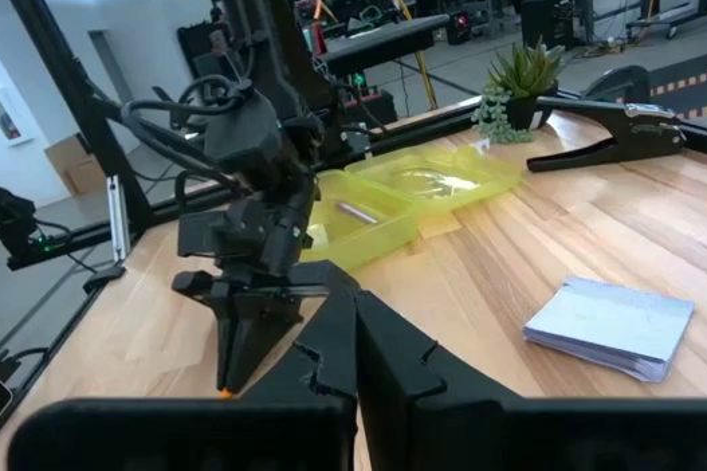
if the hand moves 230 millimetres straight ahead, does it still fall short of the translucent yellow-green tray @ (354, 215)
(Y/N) Y
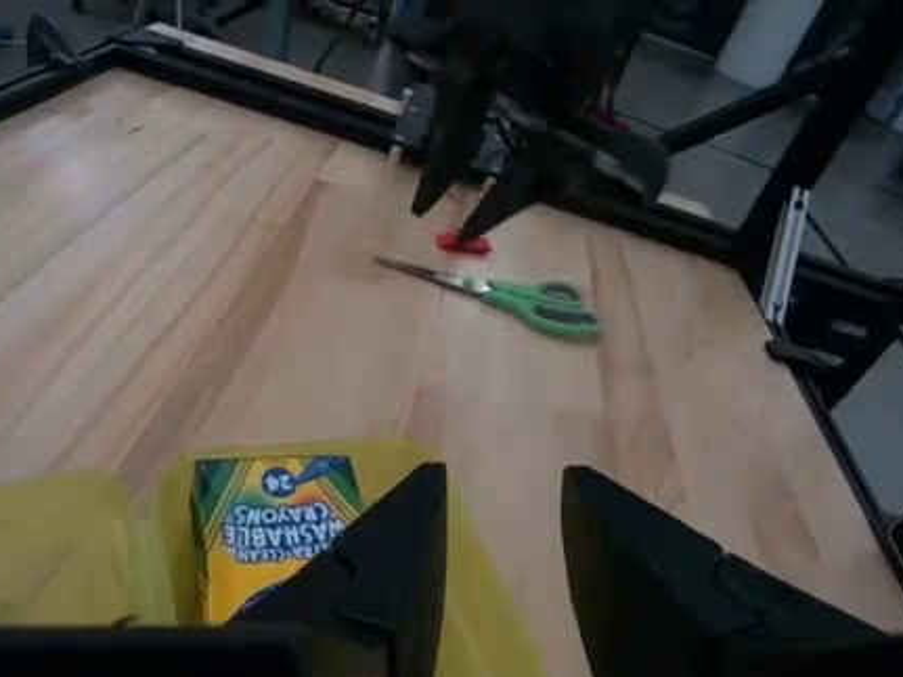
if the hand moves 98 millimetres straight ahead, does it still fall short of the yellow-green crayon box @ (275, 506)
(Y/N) Y
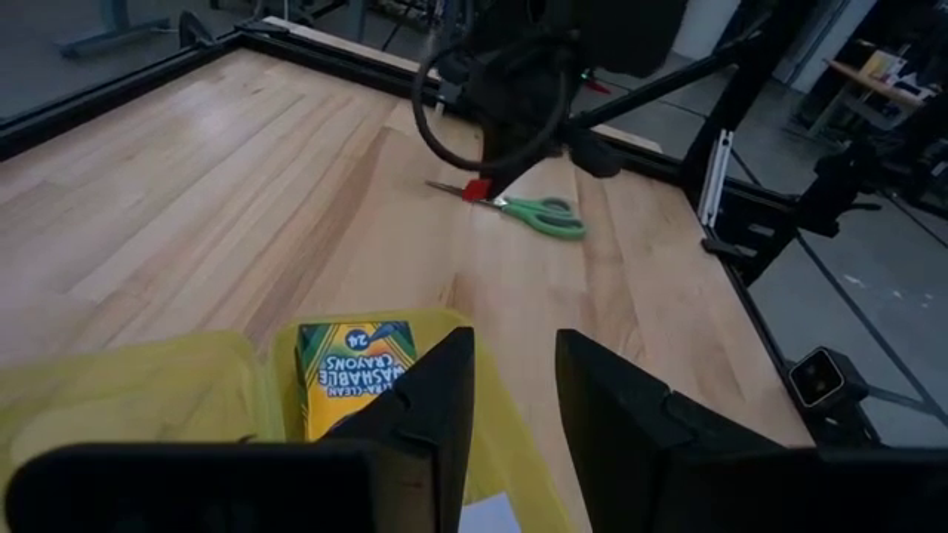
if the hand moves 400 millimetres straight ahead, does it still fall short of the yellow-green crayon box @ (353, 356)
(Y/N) N
